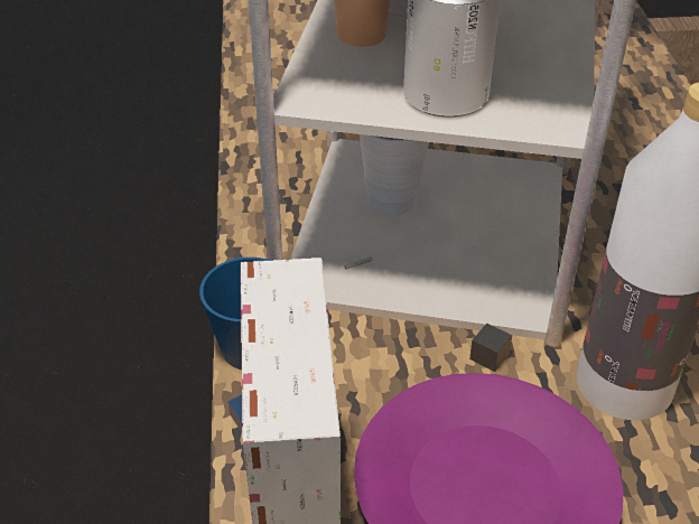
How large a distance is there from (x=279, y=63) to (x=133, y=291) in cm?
100.6

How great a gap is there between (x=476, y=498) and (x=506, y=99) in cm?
34.0

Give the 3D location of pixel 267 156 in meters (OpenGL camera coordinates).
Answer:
(-0.072, 0.092, -0.839)

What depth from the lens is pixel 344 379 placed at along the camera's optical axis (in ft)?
2.94

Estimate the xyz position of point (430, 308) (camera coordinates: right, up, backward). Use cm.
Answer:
(8.0, -4.6, -95.0)

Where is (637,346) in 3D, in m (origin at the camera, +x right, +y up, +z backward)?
(0.238, -0.070, -0.801)

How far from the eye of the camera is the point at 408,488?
2.629 ft

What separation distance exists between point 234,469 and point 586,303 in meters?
0.39

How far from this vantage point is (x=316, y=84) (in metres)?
0.85

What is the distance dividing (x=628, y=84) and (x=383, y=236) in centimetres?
46.0

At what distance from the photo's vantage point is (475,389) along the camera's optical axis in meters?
0.87

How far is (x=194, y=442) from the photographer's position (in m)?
1.86

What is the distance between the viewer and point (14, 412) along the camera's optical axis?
6.289 ft

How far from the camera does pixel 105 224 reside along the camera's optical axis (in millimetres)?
2351

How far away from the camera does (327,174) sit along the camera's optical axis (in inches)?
43.78

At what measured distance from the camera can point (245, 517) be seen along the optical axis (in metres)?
0.79
